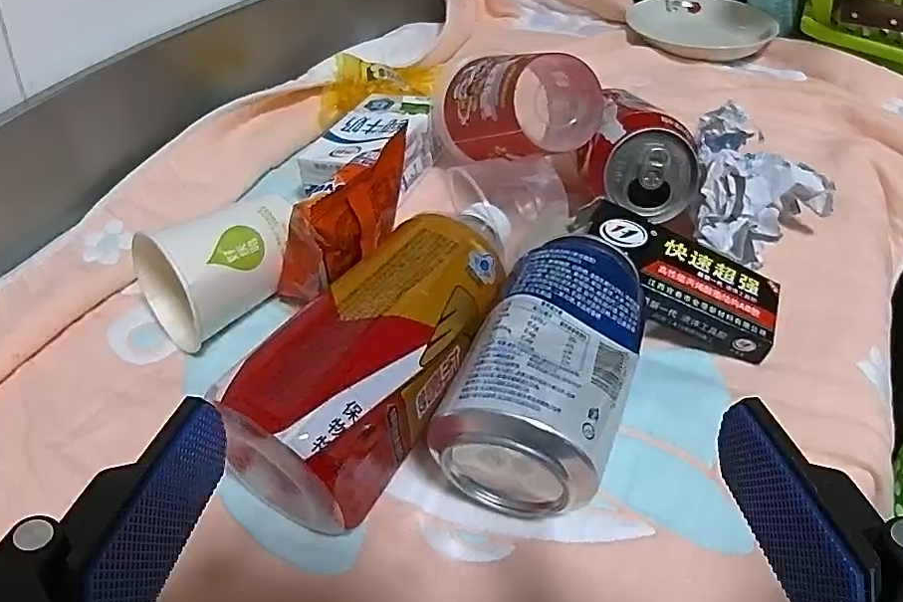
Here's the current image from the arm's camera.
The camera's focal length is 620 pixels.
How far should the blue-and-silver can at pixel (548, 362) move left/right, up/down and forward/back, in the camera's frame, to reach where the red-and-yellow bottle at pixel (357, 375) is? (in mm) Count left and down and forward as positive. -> (67, 4, -6)
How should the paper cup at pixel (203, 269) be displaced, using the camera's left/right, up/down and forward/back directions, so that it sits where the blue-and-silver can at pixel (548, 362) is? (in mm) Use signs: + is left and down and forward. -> (-157, 29, -63)
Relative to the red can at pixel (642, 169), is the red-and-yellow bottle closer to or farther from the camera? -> closer
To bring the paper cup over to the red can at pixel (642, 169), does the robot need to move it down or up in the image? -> up
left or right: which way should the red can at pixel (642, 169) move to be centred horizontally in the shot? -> left
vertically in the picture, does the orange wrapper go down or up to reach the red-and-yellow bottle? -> down
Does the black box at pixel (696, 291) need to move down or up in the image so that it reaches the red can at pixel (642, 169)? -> up
